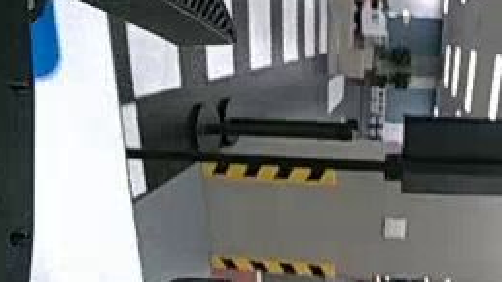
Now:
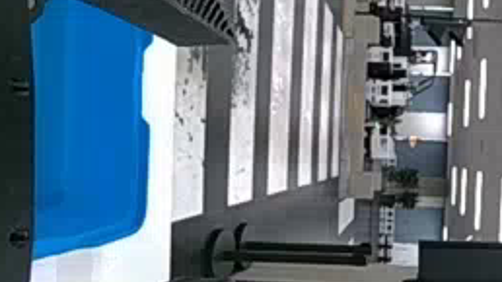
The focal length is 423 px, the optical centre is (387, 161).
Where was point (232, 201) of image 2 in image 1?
[213, 75]
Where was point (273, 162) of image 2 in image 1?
[255, 35]
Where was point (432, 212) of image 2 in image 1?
[424, 93]
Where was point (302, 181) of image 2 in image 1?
[288, 57]
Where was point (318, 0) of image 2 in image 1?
out of view
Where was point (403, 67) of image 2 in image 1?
out of view
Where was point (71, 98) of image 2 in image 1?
out of view
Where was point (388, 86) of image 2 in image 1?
out of view
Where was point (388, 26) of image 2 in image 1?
out of view
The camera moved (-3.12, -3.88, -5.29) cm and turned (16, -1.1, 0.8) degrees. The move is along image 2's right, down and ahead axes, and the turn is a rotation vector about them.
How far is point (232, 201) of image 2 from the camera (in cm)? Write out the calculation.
In image 1: (213, 75)
Lens distortion: small
With the camera's turn undone = (213, 75) rotated by (-16, 1.1, -0.8) degrees = (225, 197)
Disparity in x = 225 − 232 = -7 px, too small to triangulate
Depth ≈ 269.8 cm
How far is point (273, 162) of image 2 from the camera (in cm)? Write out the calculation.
In image 1: (255, 35)
Lens distortion: small
With the camera's turn undone = (255, 35) rotated by (-16, 1.1, -0.8) degrees = (268, 159)
Disparity in x = 268 − 273 = -5 px, too small to triangulate
Depth ≈ 349.7 cm
